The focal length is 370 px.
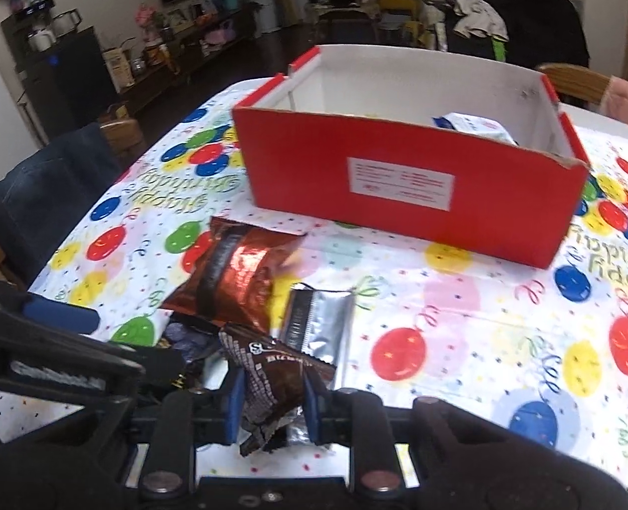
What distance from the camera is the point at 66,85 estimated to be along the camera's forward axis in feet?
5.50

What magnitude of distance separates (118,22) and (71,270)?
3.04m

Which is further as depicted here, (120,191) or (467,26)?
(467,26)

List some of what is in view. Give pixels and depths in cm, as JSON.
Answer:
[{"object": "red box", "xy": [406, 188], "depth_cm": 27.7}]

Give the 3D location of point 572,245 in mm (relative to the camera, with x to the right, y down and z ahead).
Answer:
(245, -15, 289)

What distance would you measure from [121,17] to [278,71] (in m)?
1.43

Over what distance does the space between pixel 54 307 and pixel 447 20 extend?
2142 millimetres

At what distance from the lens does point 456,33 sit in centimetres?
151.9

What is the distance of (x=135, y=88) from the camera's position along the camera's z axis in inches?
88.66

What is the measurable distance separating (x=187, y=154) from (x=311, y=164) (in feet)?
0.79

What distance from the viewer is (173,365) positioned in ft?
0.57

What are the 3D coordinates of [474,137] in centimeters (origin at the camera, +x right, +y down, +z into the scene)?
(10.7, -7.8, 22.0)

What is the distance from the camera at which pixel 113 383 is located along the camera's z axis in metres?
0.12

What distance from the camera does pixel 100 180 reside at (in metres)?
0.57

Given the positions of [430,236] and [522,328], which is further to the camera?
[430,236]

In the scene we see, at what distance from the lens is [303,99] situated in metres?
0.40

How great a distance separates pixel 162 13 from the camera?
108.61 inches

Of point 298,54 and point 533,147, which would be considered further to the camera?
point 298,54
